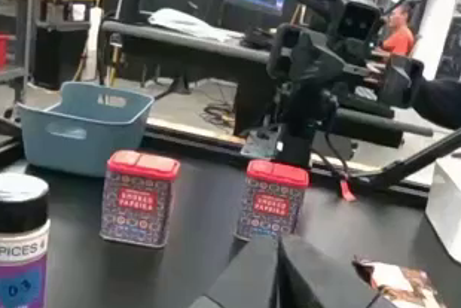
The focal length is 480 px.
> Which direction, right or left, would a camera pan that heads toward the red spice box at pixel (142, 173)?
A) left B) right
A) left
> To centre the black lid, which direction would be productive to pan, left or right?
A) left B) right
A) left
